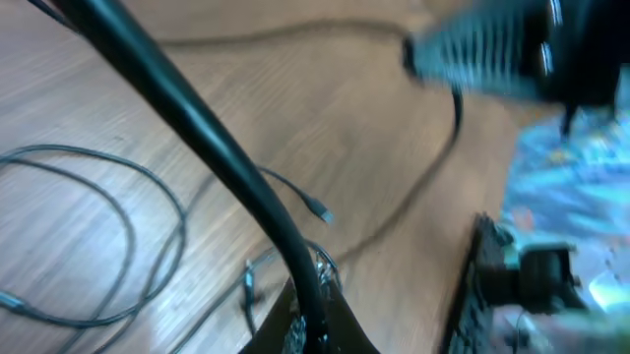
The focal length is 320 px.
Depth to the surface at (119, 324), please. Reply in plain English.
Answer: Close to 282 mm.
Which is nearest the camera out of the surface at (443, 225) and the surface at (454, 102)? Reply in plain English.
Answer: I'd say the surface at (443, 225).
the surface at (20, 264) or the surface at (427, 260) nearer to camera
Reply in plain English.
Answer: The surface at (20, 264) is the nearer one.
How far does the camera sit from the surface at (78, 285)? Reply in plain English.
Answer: It's 275 mm away.
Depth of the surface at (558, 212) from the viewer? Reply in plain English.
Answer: It's about 1033 mm away.
